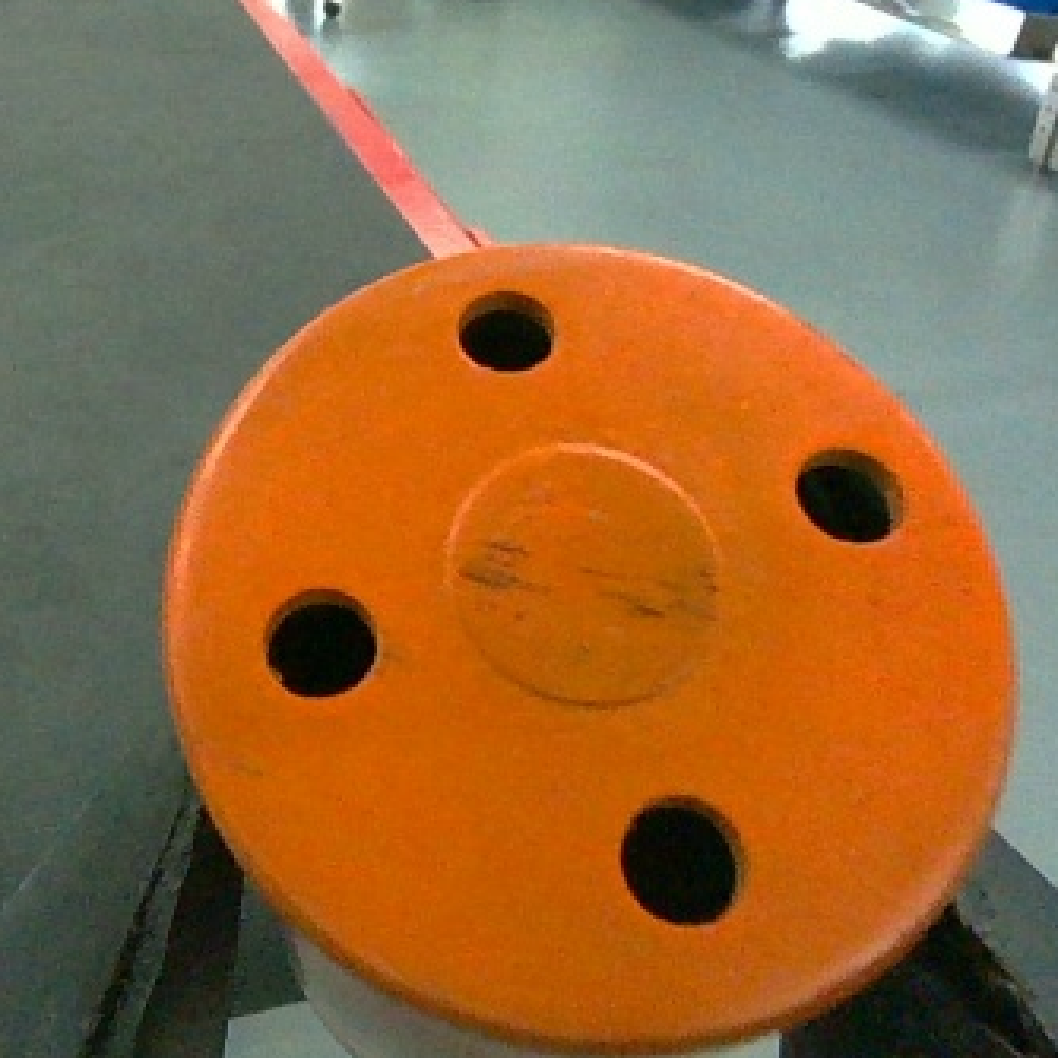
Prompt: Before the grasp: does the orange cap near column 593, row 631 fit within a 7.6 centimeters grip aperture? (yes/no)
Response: yes

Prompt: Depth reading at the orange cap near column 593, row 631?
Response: 7 centimeters

